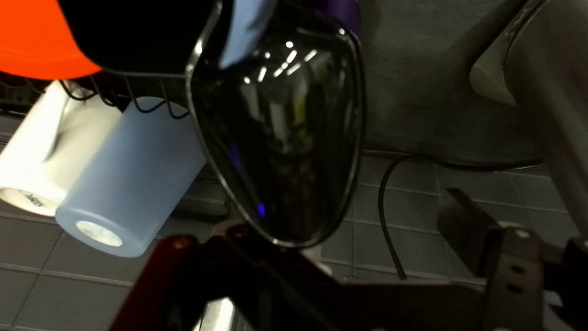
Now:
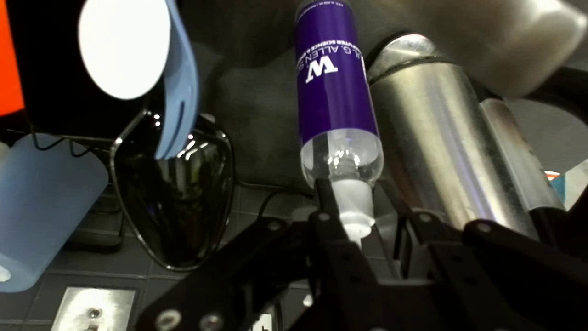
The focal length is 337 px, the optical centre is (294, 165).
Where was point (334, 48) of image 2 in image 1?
out of view
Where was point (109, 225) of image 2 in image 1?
[217, 194]
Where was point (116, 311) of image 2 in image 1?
hidden
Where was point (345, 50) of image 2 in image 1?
out of view
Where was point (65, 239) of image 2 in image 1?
[172, 206]
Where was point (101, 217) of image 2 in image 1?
[210, 185]
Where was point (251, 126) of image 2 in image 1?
[369, 75]
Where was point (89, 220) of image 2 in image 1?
[199, 188]
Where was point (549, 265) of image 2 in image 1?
on the gripper
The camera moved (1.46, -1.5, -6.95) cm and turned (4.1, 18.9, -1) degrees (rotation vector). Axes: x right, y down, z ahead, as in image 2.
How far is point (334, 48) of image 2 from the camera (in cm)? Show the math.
In image 1: out of view, so can't triangulate
Estimated depth ≈ 20.6 cm
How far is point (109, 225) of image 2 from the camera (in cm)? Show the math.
In image 1: (217, 194)
Lens distortion: small
With the camera's turn undone = (217, 194) rotated by (-4.1, -18.9, 1) degrees = (83, 222)
Shift in x = 83 − 109 = -26 px
Pixels from centre = 83 − 294 = -211 px
Depth = (focal length × move right − pixels from centre × move ahead) ÷ shift = (337 × 1.46 − (-211) × (-6.95)) ÷ (-26) = (492.02 − 1466.45) ÷ (-26) = -974.43 ÷ (-26) = 37.5 cm
